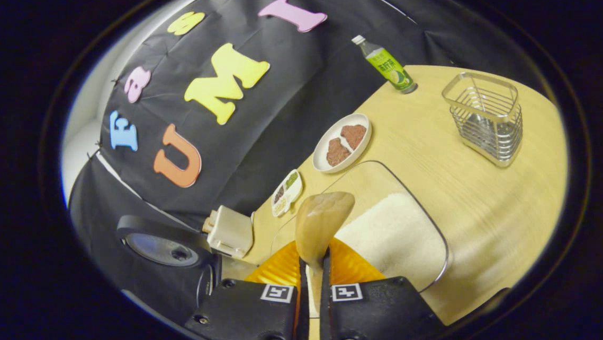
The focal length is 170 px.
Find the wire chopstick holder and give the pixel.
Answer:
(486, 116)

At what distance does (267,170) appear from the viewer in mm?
749

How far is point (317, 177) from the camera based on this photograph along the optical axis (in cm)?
48.9

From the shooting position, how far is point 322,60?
538 mm

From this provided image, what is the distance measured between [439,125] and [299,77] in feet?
1.761

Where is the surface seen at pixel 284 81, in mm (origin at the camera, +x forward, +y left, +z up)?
(584, 74, 393)

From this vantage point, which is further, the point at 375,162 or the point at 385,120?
the point at 385,120

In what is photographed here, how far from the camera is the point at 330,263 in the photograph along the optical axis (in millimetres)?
91

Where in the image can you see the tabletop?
[476, 199]

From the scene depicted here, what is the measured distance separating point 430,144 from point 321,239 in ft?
0.906

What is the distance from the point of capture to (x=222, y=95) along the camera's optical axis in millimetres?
598

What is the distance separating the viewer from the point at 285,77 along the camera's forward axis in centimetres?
57.6

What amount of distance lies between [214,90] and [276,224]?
25.59 inches

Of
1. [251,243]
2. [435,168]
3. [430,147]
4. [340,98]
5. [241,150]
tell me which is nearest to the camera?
[435,168]

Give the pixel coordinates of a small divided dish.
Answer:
(286, 191)

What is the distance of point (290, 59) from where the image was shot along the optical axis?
53.4 cm

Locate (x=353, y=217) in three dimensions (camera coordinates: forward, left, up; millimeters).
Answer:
(292, -94, -98)

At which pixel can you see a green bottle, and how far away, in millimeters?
(385,64), 293 millimeters

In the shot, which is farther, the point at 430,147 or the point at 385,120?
the point at 385,120

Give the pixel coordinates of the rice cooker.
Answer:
(164,250)

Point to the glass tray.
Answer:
(439, 242)

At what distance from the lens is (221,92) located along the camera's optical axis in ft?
1.935

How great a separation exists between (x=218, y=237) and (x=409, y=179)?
552mm
